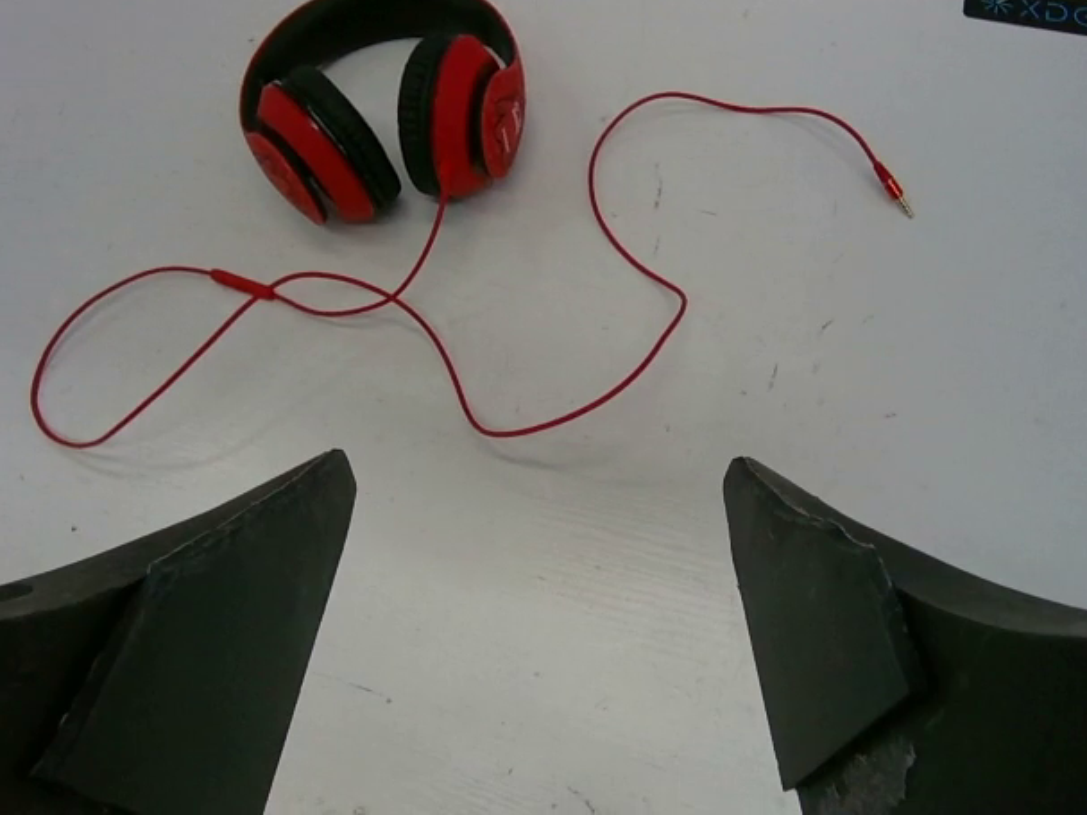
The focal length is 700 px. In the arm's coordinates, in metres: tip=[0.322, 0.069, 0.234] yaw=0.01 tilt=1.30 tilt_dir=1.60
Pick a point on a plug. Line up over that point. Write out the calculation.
Plug: at (892, 190)
Spot straight below the gripper: (582, 604)
Offset right in the image ~ 0.183 m
Offset up in the image ~ 0.233 m
Image right, in the arm's axes = (cos(yaw), sin(yaw)) = (cos(0.01), sin(0.01)) = (1.000, 0.010)
Image up, in the arm's axes = (-sin(yaw), cos(yaw)) = (-0.010, 1.000)
Move = offset right * image right + offset up * image up = 0.183 * (1.000, 0.010) + 0.233 * (-0.010, 1.000) = (0.181, 0.235) m
Goal = tip + move = (0.322, 0.069) + (0.181, 0.235) = (0.503, 0.304) m
Distance to move = sqrt(0.181**2 + 0.235**2) = 0.297 m
Lined up to begin with (within 0.02 m)? 0.297 >= 0.02, so no
